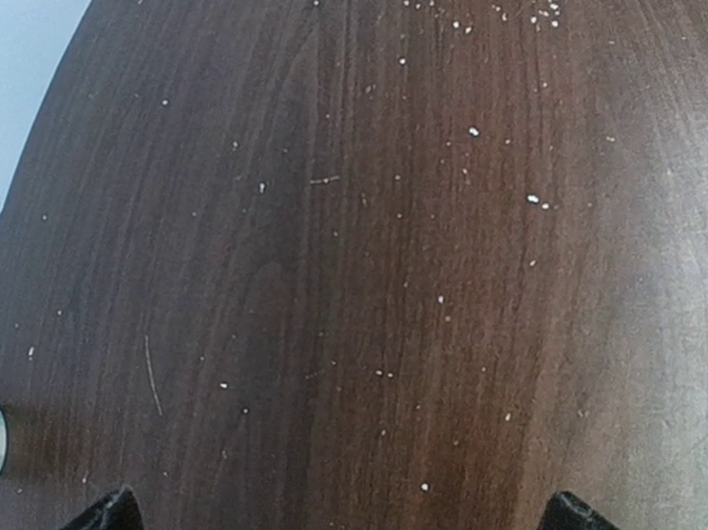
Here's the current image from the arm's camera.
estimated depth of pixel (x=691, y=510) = 14.8 centimeters.
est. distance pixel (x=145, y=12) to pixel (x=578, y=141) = 47.8 centimeters.
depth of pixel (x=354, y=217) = 25.8 centimeters.
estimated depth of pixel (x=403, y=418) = 21.4 centimeters.
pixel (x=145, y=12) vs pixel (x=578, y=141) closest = Pixel (x=578, y=141).
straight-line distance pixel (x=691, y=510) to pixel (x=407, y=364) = 14.6 centimeters.
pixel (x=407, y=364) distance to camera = 22.1 centimeters.
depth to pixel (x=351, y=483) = 21.4 centimeters.
